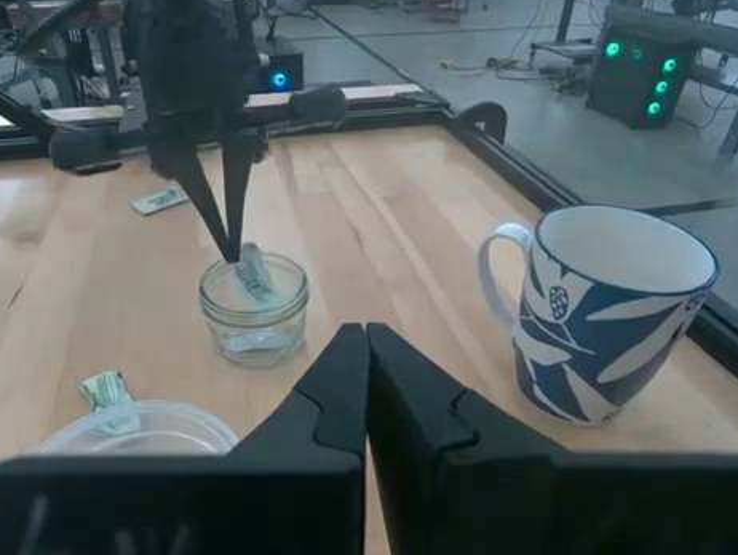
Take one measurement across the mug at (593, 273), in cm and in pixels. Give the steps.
Physical span ≈ 11.8 cm
Edges: (518, 379), (637, 213)
Apparent span = √((637 - 518)² + (379 - 213)²) = 204 px
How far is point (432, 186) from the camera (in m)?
0.574
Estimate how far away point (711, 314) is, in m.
0.369
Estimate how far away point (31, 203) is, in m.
0.543
